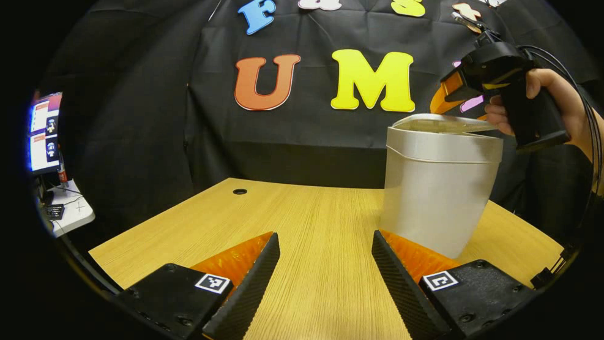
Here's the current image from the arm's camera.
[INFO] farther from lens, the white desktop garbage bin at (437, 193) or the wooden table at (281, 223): the wooden table
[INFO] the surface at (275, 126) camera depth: 71 cm
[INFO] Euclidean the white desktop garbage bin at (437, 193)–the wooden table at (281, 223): 33 cm
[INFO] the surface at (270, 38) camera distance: 65 cm
